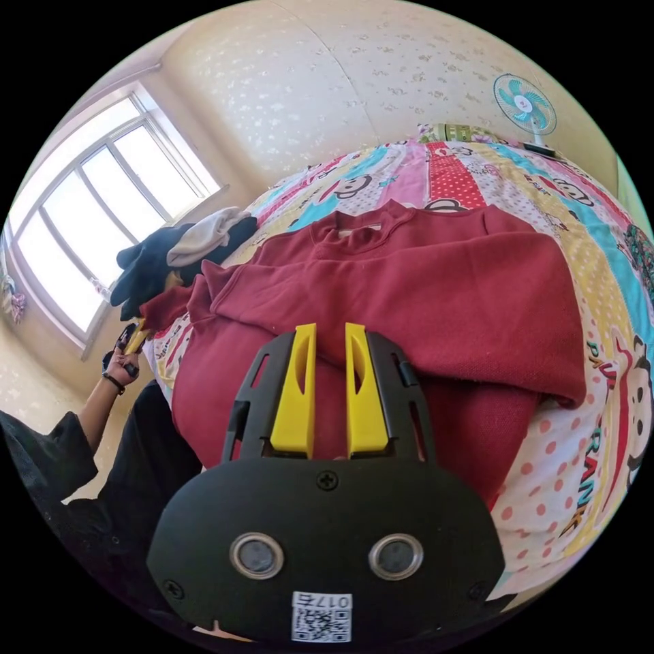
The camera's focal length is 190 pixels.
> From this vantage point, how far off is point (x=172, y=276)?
about 54.4 centimetres
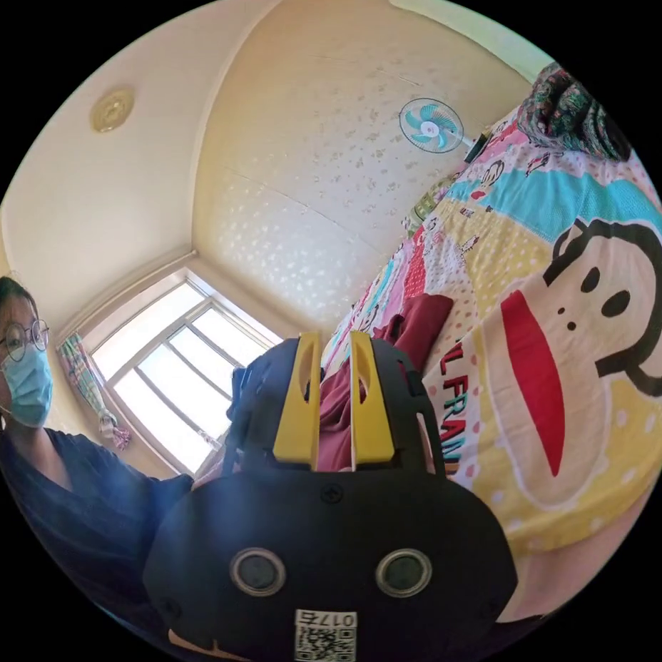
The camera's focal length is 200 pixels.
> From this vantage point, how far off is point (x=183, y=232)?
about 245.2 centimetres
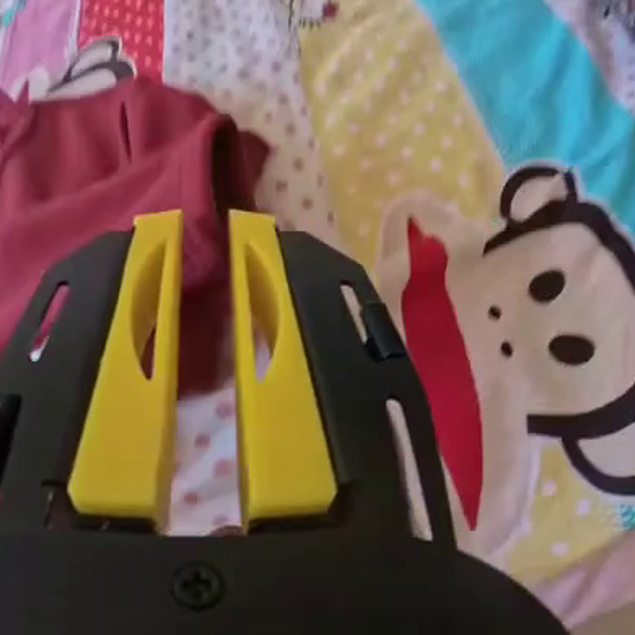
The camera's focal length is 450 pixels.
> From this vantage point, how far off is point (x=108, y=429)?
about 6.6 centimetres
